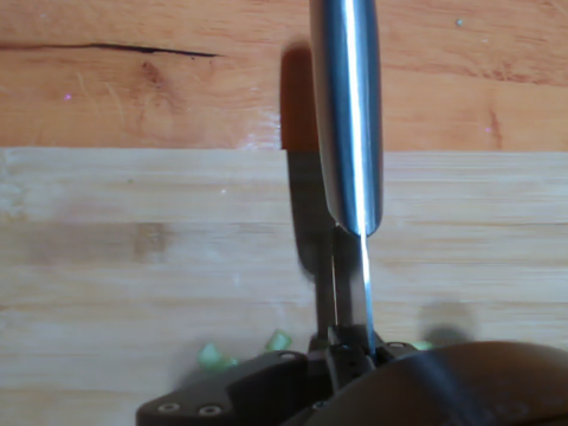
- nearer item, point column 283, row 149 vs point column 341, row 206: Point column 341, row 206.
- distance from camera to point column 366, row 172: 17.3 cm.
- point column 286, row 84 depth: 28.7 cm.
